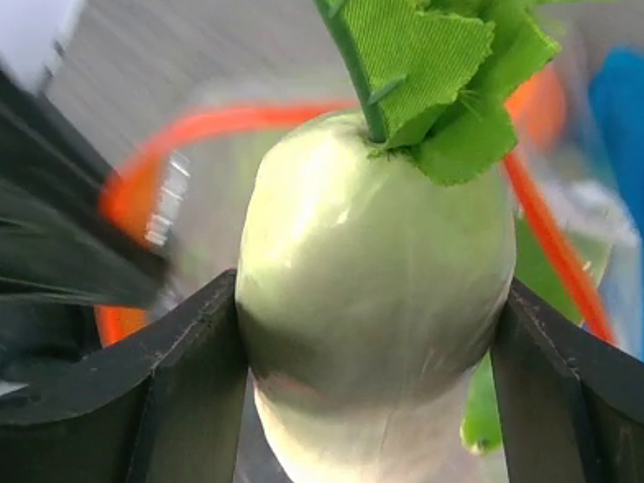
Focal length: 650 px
Could you estimate how far the white radish located at (367, 298) is from the camera? Roughly is fine. -> 10 cm
If you measured straight from the spot at pixel (255, 260) to the spot at pixel (475, 314) with a ruler, what would you get? Roughly is fine. -> 4 cm
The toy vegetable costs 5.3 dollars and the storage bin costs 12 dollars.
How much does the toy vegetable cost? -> 5.3 dollars
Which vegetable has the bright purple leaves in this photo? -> The leaves are green, not purple.
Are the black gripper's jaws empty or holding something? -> Holding something
Measure how far the spot at pixel (178, 367) and the white radish located at (367, 298) are from each other. Roughly is fine. -> 3 cm
Looking at this photo, is the spot at pixel (133, 229) farther from the camera than the spot at pixel (178, 367)? (Y/N) -> Y
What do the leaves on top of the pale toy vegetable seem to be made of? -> They seem to be made of fabric.
